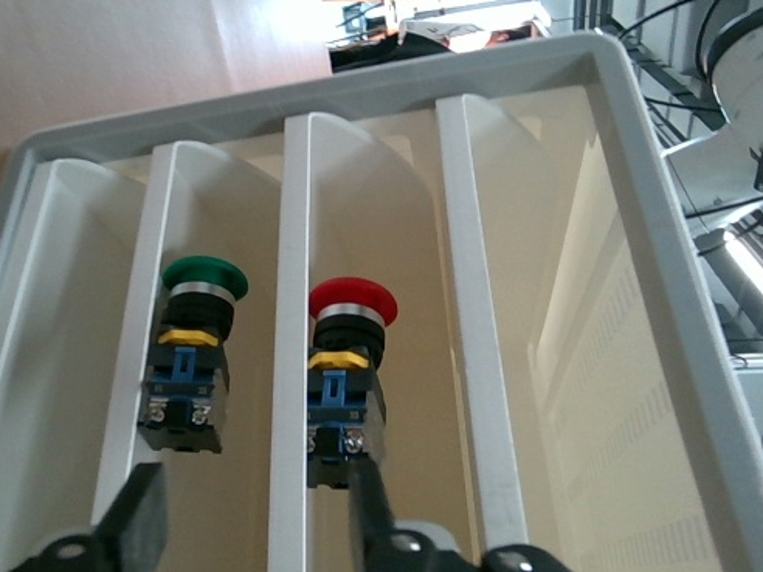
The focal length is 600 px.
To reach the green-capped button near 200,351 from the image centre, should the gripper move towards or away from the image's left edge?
towards
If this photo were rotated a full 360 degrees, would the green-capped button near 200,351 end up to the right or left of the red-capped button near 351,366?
left
